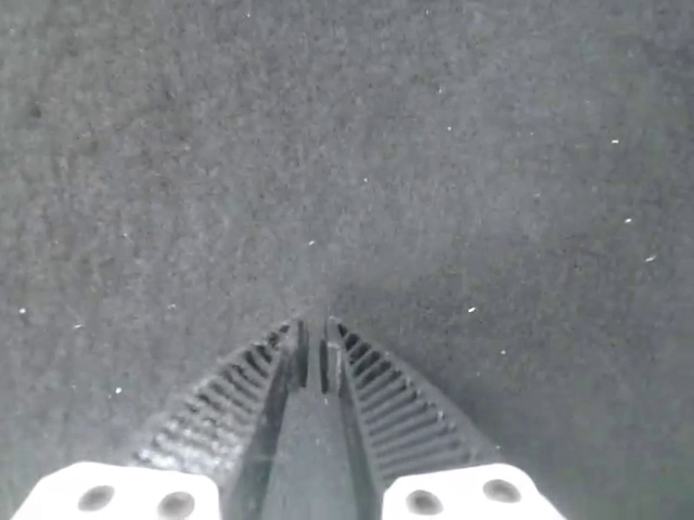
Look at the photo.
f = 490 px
(1) Where along the depth axis is the spot at (664, 157), counting from the camera? Answer in a sentence.
Solution: The z-distance from the camera to the spot at (664, 157) is 5.7 in.
(2) Check: the spot at (176, 298) nearer than 3 in to camera? Reply YES or NO.
Solution: NO
(3) Estimate the true distance between the spot at (192, 67) and the spot at (176, 298). Answer in a sentence.
Solution: The distance from the spot at (192, 67) to the spot at (176, 298) is 2.7 in.
(4) Using depth, how far is the spot at (223, 254) from the spot at (543, 130)? Answer in a sentence.
Solution: The straight-line distance between the spot at (223, 254) and the spot at (543, 130) is 3.8 in.
(5) Find the distance between the spot at (192, 67) and the camera. Answer in a sentence.
Solution: The z-distance from the camera to the spot at (192, 67) is 5.7 in.
(6) I want to know how far the spot at (664, 157) is from the spot at (421, 273). Answer in a sentence.
Solution: The straight-line distance between the spot at (664, 157) and the spot at (421, 273) is 3.2 in.
